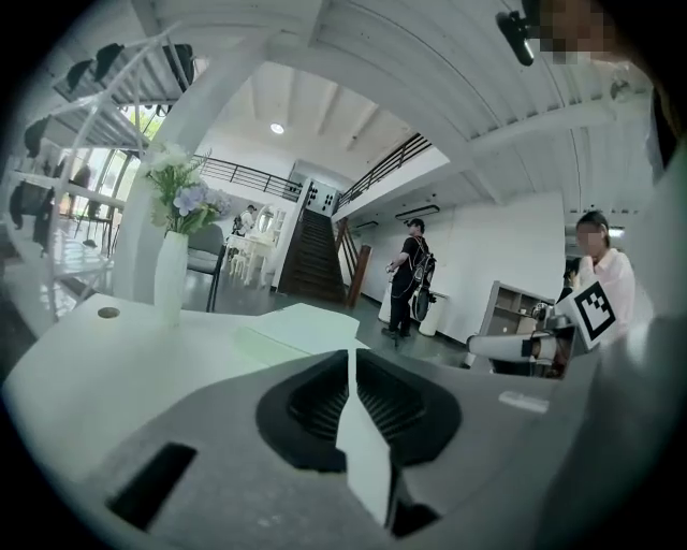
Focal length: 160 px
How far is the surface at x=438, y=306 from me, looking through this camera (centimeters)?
245 centimetres
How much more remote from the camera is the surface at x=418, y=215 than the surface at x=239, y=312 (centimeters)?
179 centimetres
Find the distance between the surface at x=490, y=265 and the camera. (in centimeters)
202 centimetres
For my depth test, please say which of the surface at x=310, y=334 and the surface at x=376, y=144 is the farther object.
the surface at x=376, y=144
